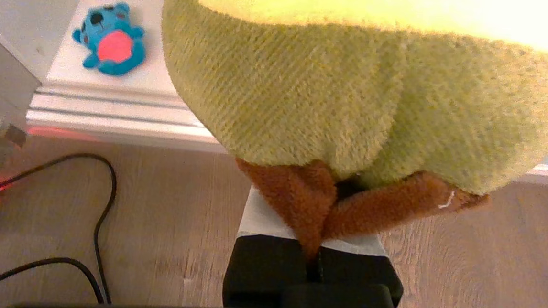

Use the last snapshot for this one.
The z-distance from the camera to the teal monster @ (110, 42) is 64.4 cm.
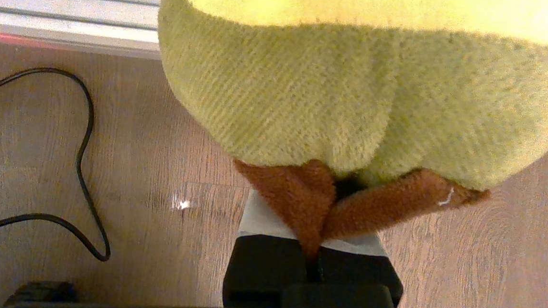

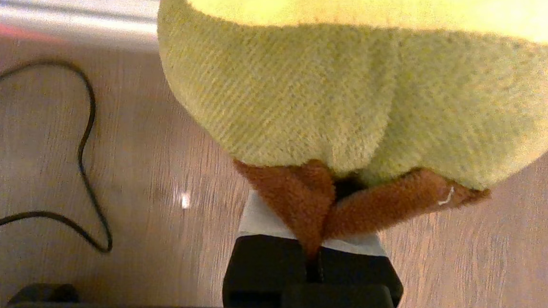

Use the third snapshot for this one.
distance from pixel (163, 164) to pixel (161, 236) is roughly 13.4 cm
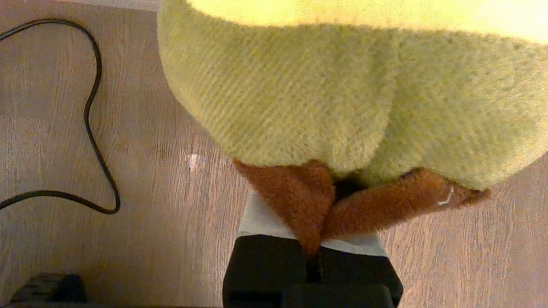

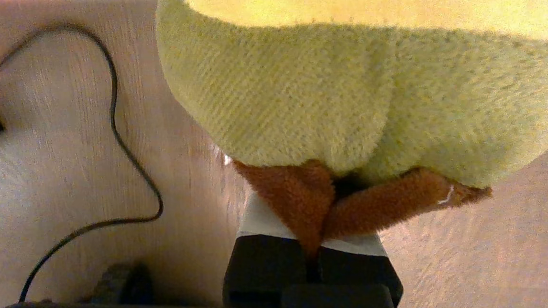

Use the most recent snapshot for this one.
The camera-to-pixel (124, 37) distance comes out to 51.0 cm.
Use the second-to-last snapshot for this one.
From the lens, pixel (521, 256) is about 63.0 cm away.
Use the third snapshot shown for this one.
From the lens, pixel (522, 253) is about 63.1 cm away.
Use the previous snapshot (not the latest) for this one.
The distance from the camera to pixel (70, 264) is 56.4 cm.
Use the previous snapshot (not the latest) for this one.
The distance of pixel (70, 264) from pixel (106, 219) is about 10.7 cm.
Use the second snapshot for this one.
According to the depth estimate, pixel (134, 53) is 55.1 cm from the camera.
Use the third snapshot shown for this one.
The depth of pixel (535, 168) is 63.0 cm.
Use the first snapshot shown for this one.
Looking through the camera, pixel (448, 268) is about 68.8 cm away.
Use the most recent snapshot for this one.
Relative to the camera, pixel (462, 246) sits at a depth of 61.7 cm.
